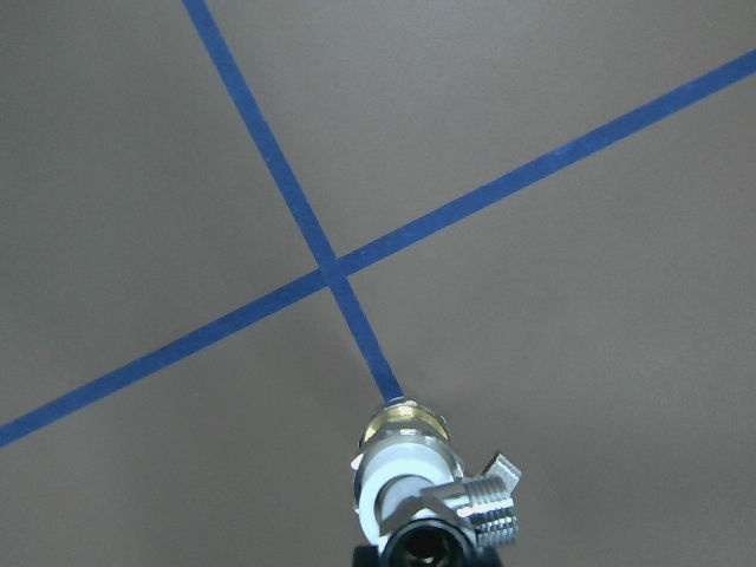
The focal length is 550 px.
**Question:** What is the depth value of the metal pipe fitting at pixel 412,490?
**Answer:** About 17.2 cm from the camera.

